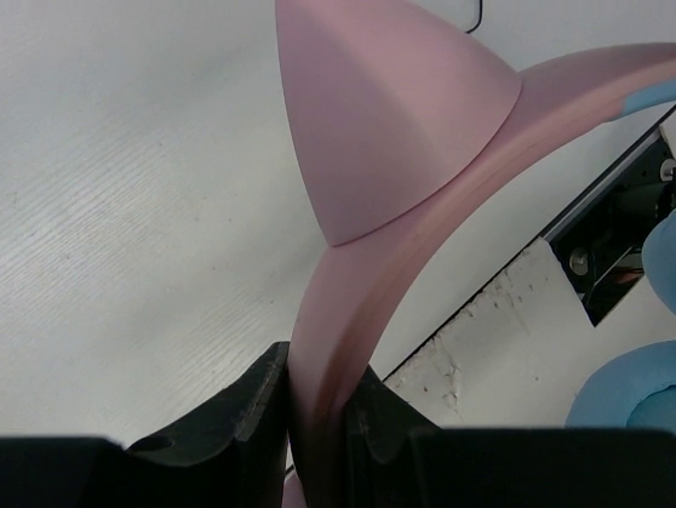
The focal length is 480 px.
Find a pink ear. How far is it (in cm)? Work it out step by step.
Pixel: (396, 97)
Edge pixels: (291, 125), (521, 83)
Size in the image = √((521 − 291)² + (125 − 83)²) = 234 px
Real size ≈ 4.9 cm
Distance from the camera = focal length × real size ÷ size in the image = 480 × 4.9 ÷ 234 = 10.1 cm
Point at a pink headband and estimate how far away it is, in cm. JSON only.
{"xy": [413, 124], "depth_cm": 9.1}
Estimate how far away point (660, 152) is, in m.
0.527
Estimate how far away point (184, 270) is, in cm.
36.5
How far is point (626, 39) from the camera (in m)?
0.506
